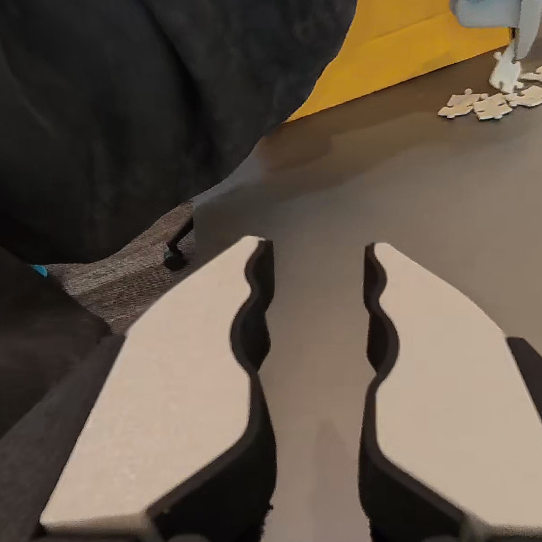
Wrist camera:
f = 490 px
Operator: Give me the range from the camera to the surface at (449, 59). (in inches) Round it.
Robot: 18in
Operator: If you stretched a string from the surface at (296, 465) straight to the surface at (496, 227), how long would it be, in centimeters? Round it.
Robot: 18cm
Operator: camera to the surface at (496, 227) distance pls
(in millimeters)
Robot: 285mm
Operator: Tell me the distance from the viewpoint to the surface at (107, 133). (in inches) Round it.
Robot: 13in
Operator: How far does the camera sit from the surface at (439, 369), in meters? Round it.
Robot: 0.08m
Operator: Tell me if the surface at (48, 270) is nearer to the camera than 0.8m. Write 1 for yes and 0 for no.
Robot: 0
